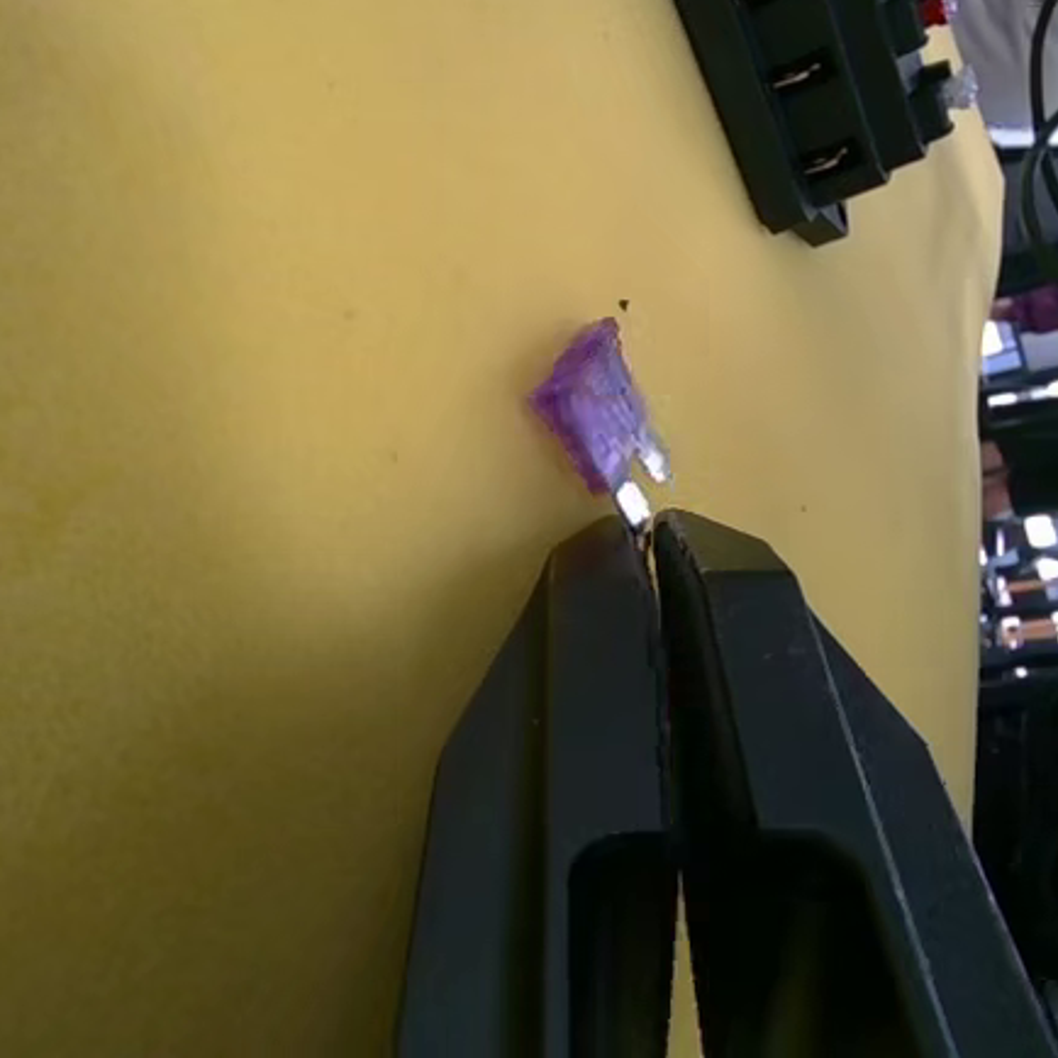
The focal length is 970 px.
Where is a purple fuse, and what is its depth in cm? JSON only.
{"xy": [588, 401], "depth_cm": 10.3}
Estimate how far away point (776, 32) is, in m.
0.163
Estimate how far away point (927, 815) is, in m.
0.062
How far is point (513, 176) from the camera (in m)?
0.110
